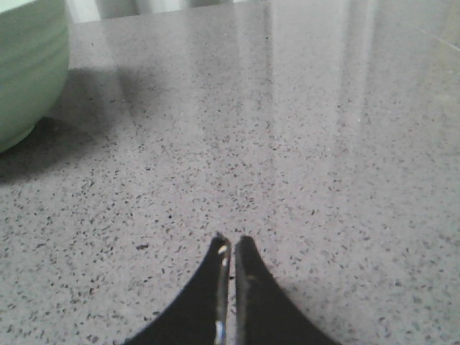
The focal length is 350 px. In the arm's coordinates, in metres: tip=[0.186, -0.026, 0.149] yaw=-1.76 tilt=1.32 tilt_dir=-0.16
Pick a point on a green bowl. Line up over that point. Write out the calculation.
Green bowl: at (34, 36)
Going straight down, the gripper lands at: (247, 322)
Offset right in the image ≈ -0.109 m
Offset up in the image ≈ 0.139 m
Image right, in the arm's axes = (cos(yaw), sin(yaw)) = (cos(-1.76), sin(-1.76)) = (-0.188, -0.982)
Image up, in the arm's axes = (-sin(yaw), cos(yaw)) = (0.982, -0.188)
Move = offset right × image right + offset up × image up = -0.109 × (-0.188, -0.982) + 0.139 × (0.982, -0.188) = (0.157, 0.081) m
Goal = tip + move = (0.186, -0.026) + (0.157, 0.081) = (0.343, 0.055) m
Distance to move = √(0.157² + 0.081²) = 0.177 m
Lined up to begin with (within 0.02 m)? 0.177 ≥ 0.02, so no
